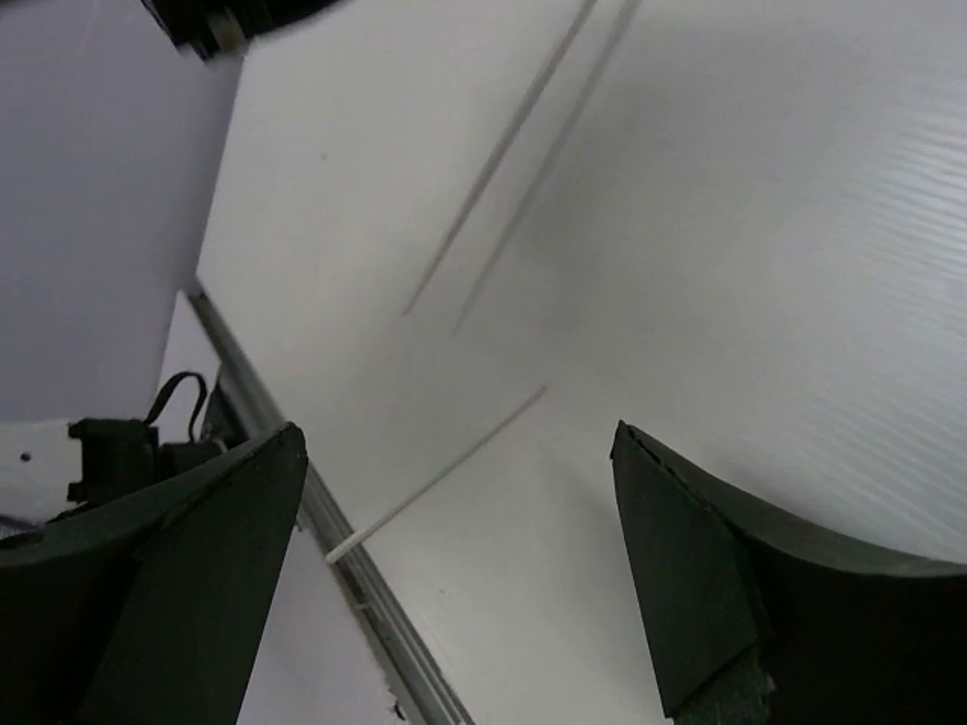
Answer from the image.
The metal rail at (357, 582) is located 290 mm from the end effector's fingertips.
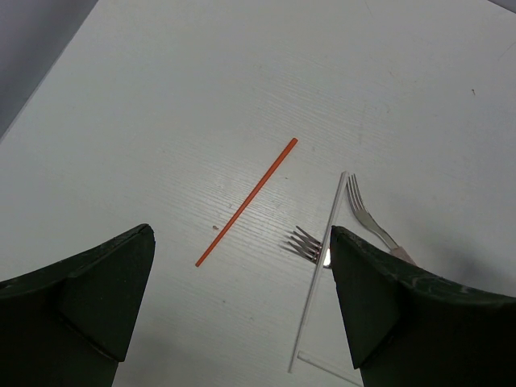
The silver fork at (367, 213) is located 273 mm from the end effector's fingertips.
